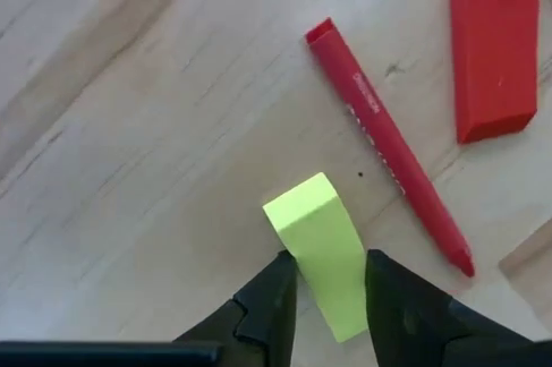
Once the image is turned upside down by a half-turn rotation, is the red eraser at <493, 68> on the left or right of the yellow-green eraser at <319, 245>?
left
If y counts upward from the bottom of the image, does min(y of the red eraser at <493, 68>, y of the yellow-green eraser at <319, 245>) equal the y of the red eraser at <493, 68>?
no
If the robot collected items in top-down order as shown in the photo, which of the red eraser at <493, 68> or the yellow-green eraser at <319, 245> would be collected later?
the yellow-green eraser
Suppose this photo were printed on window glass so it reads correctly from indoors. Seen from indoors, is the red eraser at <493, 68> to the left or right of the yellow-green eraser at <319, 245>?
right
